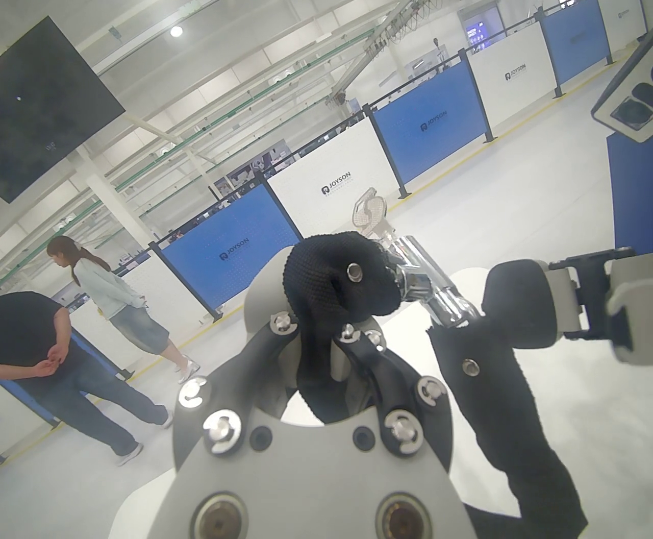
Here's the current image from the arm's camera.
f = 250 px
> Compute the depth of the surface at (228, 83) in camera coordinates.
about 454.8 cm
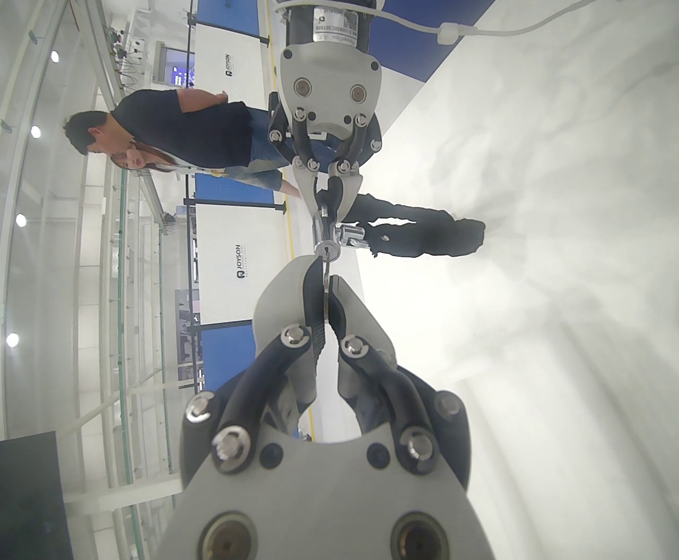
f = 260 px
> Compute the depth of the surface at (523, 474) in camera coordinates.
about 28.2 cm
